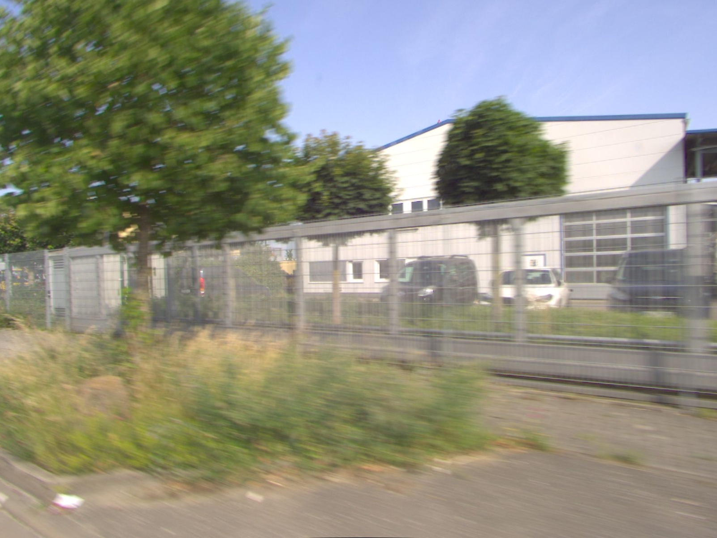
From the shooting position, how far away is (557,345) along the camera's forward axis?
19.9ft

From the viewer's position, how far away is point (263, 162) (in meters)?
4.62

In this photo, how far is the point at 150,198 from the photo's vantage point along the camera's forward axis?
4.45 meters

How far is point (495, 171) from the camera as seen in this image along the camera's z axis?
262 inches

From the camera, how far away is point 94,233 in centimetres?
411

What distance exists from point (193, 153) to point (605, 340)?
550cm

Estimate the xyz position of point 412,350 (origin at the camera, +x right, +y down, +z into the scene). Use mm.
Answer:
(745, 1084, 6038)

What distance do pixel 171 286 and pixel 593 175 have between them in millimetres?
18294

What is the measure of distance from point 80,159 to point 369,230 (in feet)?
12.5

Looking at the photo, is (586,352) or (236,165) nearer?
(236,165)

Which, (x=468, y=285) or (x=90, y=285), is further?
(x=90, y=285)

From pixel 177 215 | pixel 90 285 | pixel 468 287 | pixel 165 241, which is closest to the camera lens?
pixel 177 215

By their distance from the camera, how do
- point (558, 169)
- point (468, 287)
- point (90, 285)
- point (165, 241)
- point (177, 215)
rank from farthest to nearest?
point (90, 285)
point (558, 169)
point (468, 287)
point (165, 241)
point (177, 215)

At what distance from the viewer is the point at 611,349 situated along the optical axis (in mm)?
4926

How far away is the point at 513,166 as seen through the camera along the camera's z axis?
21.5 ft

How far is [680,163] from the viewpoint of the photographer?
58.8ft

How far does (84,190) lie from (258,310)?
593cm

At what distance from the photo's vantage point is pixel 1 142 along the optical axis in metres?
4.05

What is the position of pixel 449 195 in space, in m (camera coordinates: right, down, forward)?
(1.54, -1.19, 7.45)

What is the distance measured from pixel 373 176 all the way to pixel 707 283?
5450mm

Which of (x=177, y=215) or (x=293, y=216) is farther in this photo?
(x=293, y=216)

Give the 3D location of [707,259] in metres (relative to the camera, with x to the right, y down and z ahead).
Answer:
(3.49, -0.09, 4.40)

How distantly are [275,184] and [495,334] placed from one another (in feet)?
12.3
